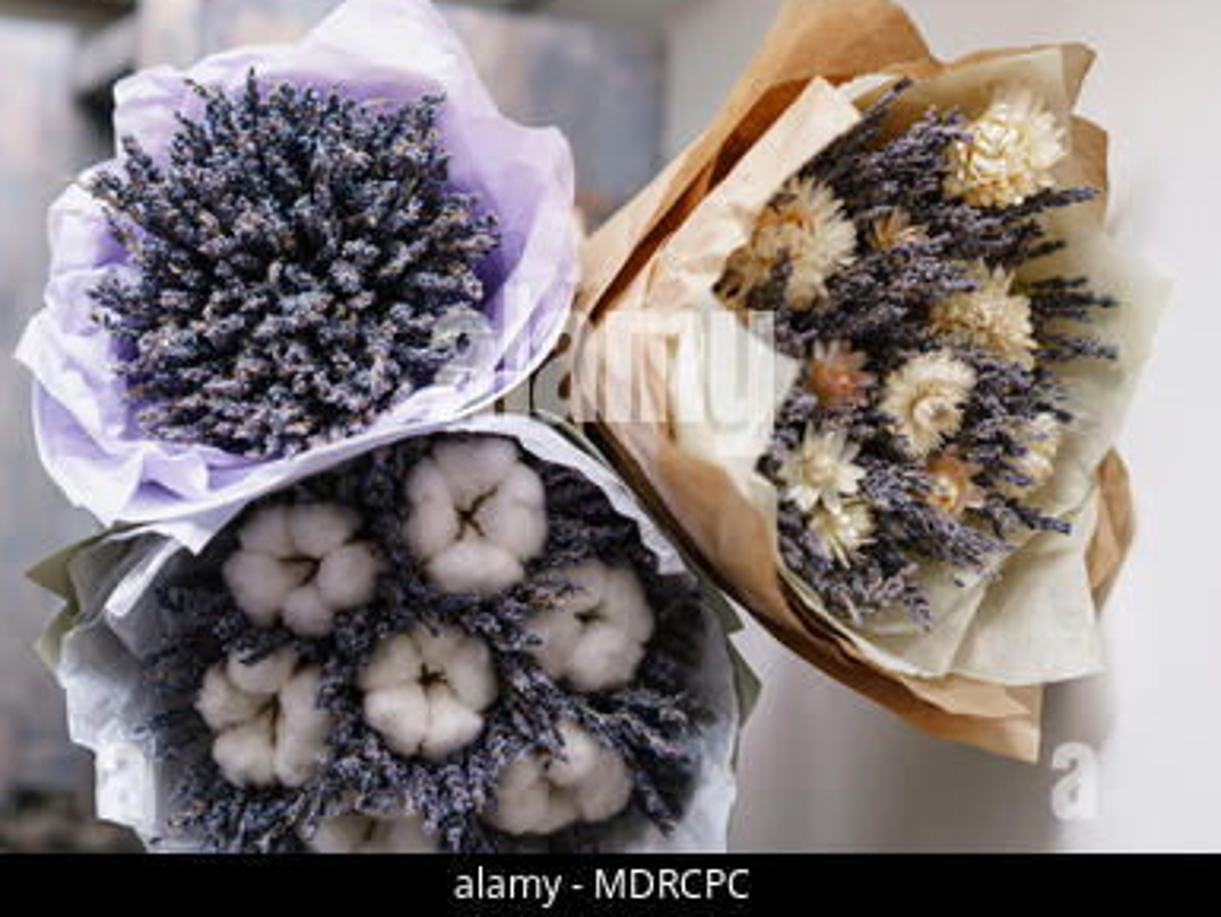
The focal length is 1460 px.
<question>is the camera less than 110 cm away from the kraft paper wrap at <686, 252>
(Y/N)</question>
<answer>Y.</answer>
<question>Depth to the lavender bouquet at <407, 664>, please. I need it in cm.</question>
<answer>55.9</answer>
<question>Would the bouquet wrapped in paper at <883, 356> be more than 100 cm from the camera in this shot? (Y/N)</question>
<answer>N.</answer>
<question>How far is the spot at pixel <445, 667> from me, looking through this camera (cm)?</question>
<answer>56.3</answer>
